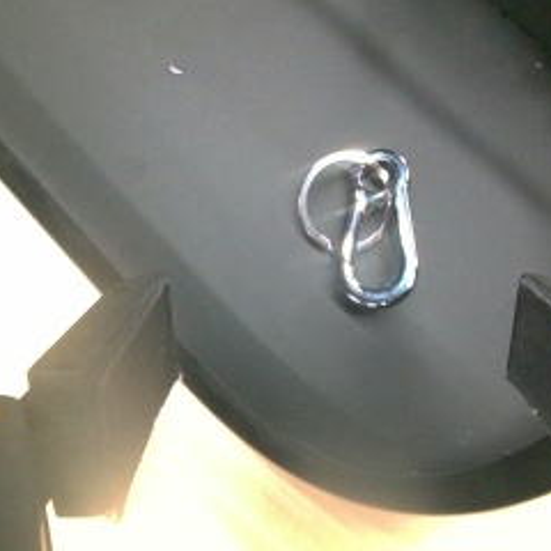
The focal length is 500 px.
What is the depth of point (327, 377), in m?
0.15
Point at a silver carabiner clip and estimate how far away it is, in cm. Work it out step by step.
Position in the image: (382, 166)
Edge pixels: (349, 150), (365, 305)
Apparent size = √((365 - 349)² + (305 - 150)²) = 156 px
True size ≈ 4.9 cm
Distance from the camera = focal length × true size / apparent size = 500 × 4.9 / 156 = 15.7 cm
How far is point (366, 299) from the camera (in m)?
0.15
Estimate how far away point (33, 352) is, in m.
0.15
